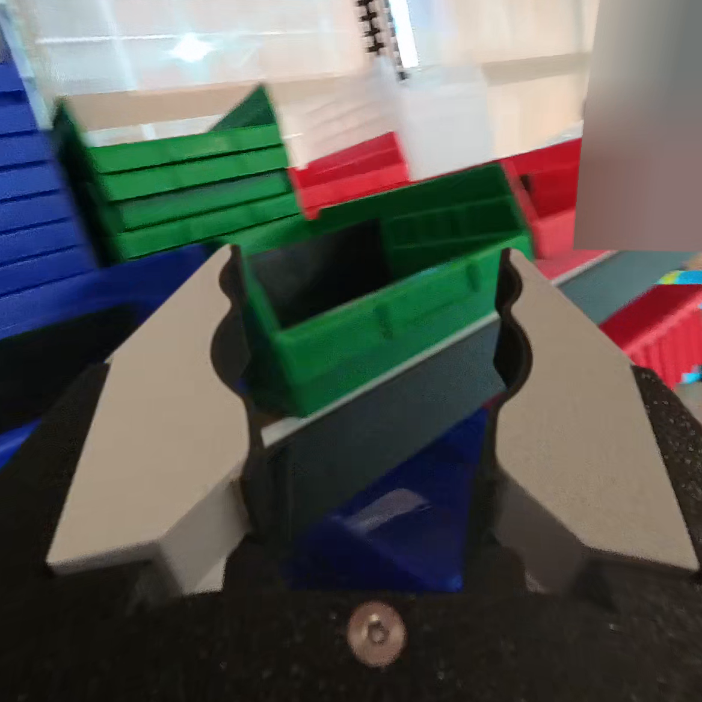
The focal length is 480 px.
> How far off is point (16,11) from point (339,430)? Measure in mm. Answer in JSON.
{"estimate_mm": 832}
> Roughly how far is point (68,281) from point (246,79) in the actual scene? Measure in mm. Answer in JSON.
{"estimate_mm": 614}
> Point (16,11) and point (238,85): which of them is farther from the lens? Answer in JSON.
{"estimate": "point (238,85)"}
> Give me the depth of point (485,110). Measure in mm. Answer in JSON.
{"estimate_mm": 785}
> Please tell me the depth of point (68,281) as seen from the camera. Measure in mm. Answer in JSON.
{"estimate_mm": 451}
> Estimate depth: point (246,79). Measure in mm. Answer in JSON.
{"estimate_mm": 868}
